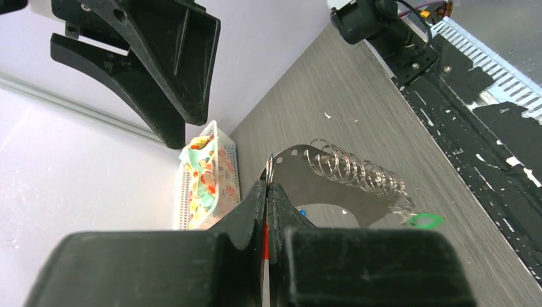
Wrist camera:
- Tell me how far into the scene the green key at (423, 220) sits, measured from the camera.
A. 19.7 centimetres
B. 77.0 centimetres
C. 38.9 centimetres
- C.
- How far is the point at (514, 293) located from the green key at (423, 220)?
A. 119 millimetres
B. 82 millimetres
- A.
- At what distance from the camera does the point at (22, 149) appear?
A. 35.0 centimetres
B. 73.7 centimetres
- B.
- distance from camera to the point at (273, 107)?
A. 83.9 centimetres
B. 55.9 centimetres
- A.
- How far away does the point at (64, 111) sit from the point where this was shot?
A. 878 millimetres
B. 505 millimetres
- A.
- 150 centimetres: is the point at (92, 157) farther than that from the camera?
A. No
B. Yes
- A.
